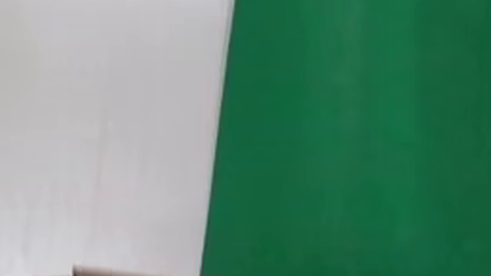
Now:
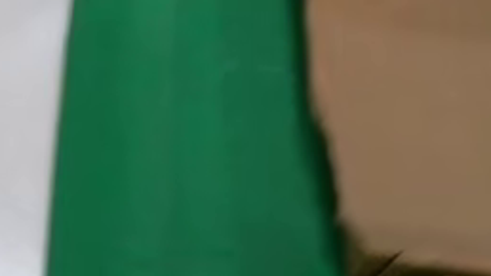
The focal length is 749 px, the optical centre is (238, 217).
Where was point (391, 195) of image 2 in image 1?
out of view
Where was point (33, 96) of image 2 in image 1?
[204, 4]
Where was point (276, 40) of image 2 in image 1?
out of view
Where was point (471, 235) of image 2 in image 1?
out of view
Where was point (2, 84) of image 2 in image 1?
out of view
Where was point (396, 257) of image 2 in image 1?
out of view
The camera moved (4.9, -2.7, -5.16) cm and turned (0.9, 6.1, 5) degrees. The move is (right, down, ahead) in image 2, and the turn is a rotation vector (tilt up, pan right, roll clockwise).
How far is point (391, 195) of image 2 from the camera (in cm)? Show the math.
Match in image 1: out of view, so can't triangulate
Depth by eye: about 42.8 cm
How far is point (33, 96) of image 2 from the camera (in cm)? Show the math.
Match in image 1: (204, 4)
Lens distortion: small
With the camera's turn undone = (204, 4) rotated by (-0.9, -6.1, -5) degrees = (106, 22)
Shift in y = 22 - 96 = -74 px
Pixels from centre = 22 - 217 = -195 px
Depth = (focal length * move down - pixels from centre * move ahead) / shift = (749 * (-2.7) - (-195) * (-5.16)) / (-74) = (-2022.3 - 1006.2) / (-74) = -3028.5 / (-74) = 40.9 cm
